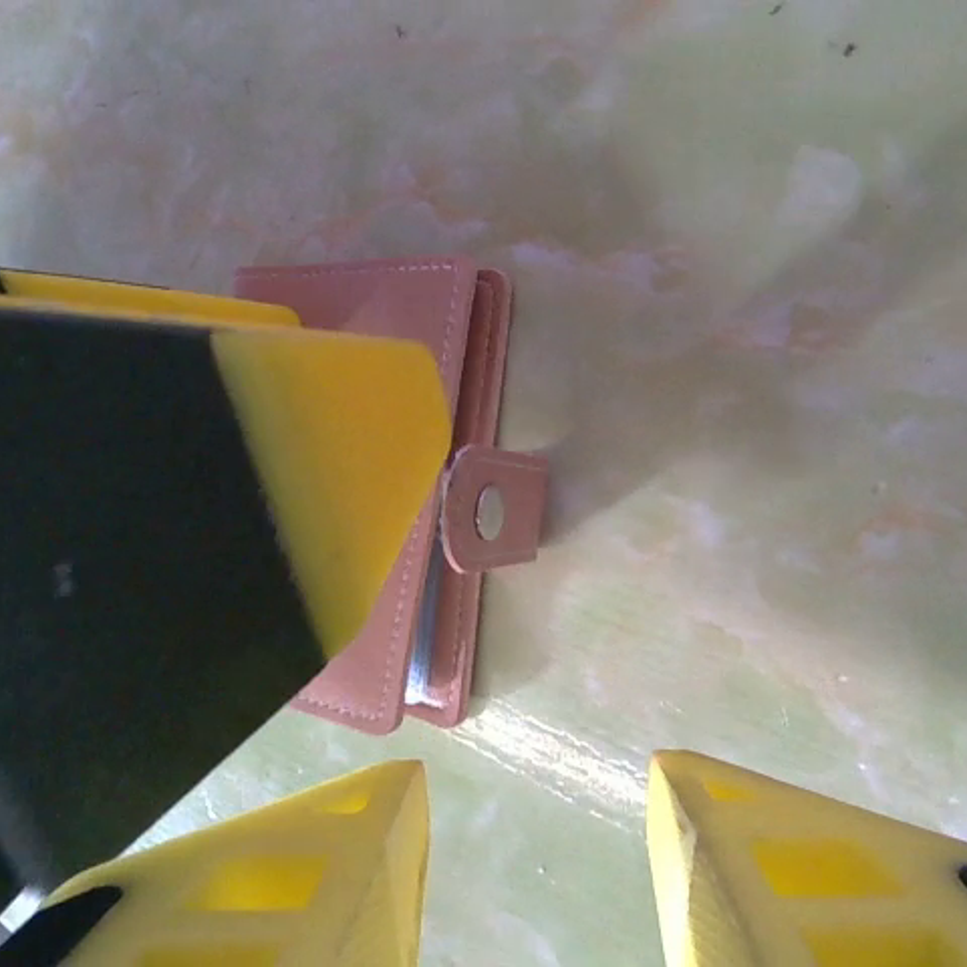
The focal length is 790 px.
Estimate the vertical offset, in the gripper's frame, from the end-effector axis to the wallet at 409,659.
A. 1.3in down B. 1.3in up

A.

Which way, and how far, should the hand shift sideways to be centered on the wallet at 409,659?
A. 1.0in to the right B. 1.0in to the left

B.

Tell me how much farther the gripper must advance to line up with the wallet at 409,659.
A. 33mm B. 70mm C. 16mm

B.

